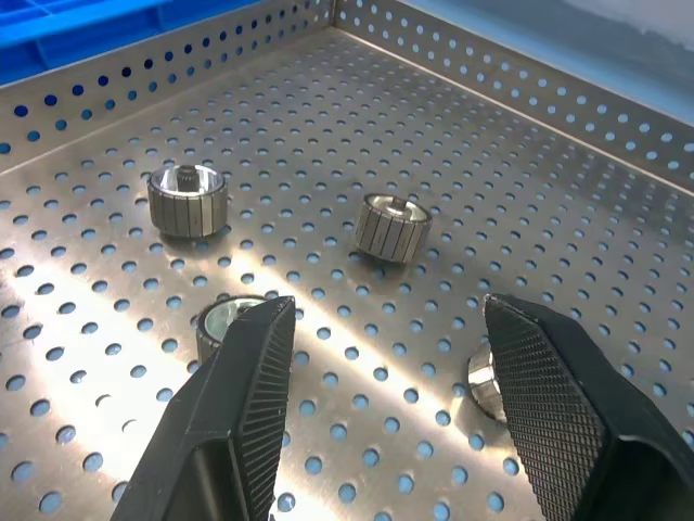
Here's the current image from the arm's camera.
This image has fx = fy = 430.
- nearer the camera, the spot at pixel [596, 398] or the spot at pixel [424, 233]: The spot at pixel [596, 398]
- depth of the spot at pixel [658, 372]: 21.1 centimeters
- viewer distance to the spot at pixel [123, 322]: 19.0 centimeters
